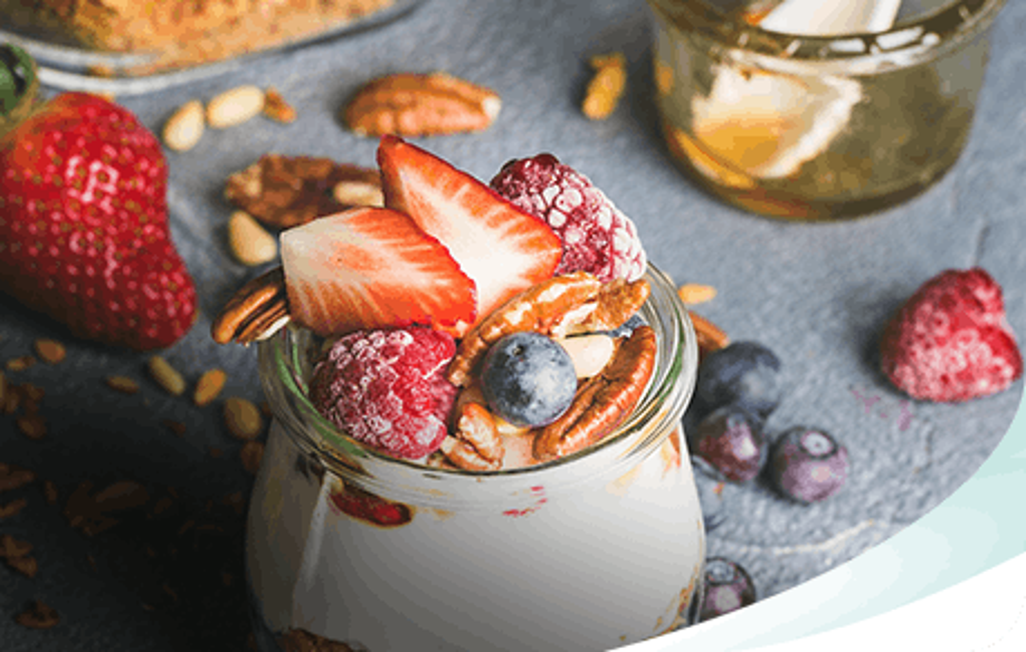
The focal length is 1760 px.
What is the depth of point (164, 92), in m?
0.405
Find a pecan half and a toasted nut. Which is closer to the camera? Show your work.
Pecan half: at (551, 315), depth ≈ 21.7 cm
Toasted nut: at (421, 106), depth ≈ 38.8 cm
Depths: 21.7 < 38.8
Answer: pecan half
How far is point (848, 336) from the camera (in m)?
0.349
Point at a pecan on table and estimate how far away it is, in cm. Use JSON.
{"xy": [300, 188], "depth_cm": 37.0}
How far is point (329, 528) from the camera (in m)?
0.228
